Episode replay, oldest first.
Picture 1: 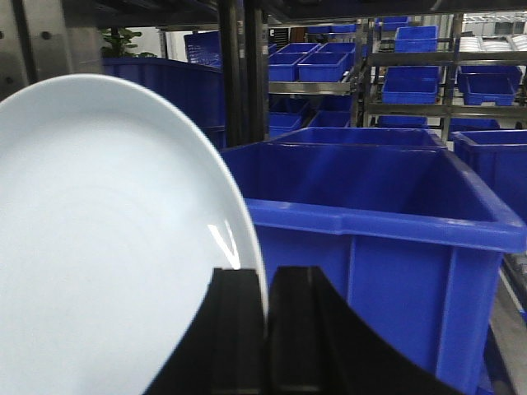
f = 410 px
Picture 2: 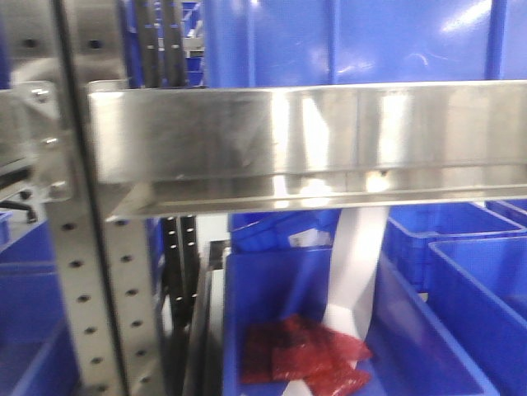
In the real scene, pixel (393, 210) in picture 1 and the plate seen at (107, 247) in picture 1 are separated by 63.8 centimetres, point to point.
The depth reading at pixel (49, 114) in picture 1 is 15.4 centimetres.
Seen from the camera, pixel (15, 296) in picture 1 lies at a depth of 16.5 centimetres.
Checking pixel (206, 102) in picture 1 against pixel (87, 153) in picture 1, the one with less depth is pixel (87, 153) in picture 1.
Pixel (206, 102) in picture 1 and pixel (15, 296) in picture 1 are 93.4 centimetres apart.
